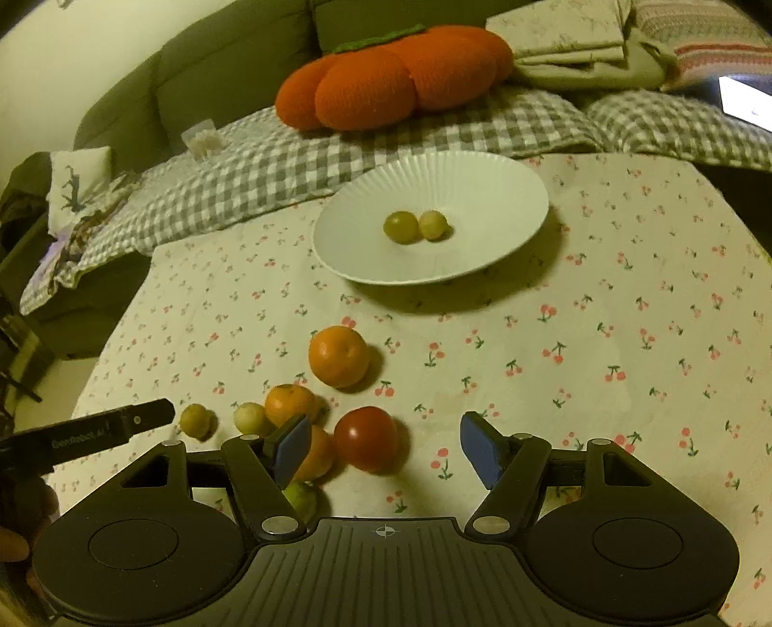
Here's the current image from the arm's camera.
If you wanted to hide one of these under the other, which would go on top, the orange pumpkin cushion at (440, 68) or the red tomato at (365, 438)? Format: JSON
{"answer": "the orange pumpkin cushion"}
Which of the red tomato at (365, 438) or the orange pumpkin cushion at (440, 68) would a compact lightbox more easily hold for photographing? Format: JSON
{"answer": "the red tomato"}
